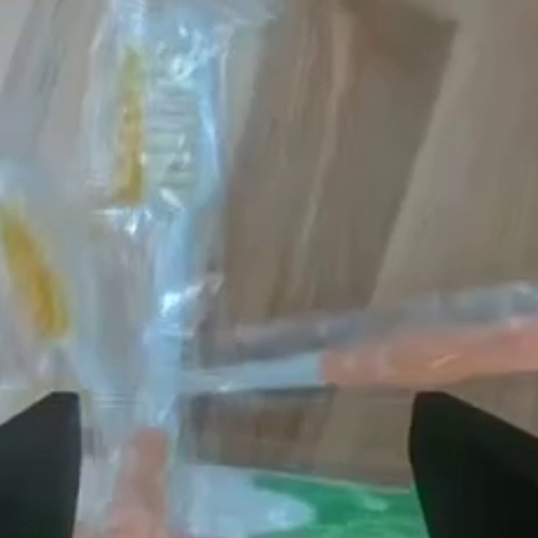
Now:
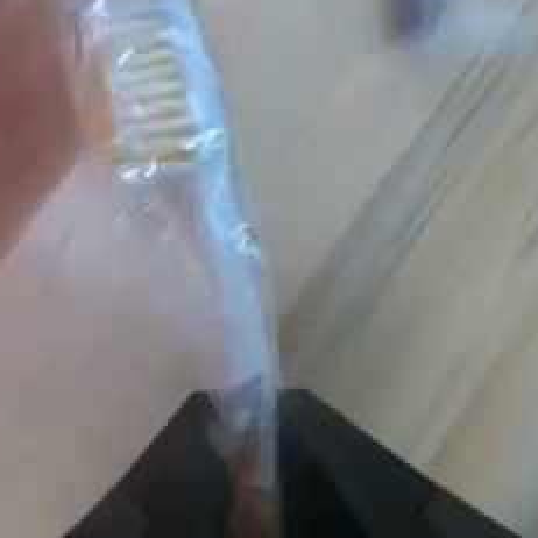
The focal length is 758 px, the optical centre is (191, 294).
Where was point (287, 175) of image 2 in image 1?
out of view
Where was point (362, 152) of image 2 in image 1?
out of view
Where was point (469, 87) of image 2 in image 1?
out of view
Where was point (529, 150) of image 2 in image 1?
out of view
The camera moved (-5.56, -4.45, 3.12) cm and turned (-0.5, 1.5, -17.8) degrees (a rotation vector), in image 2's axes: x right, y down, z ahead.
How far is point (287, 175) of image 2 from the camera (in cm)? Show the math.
Match in image 1: out of view, so can't triangulate
Depth ≈ 12.8 cm
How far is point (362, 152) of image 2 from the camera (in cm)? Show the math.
Match in image 1: out of view, so can't triangulate
Depth ≈ 12.8 cm
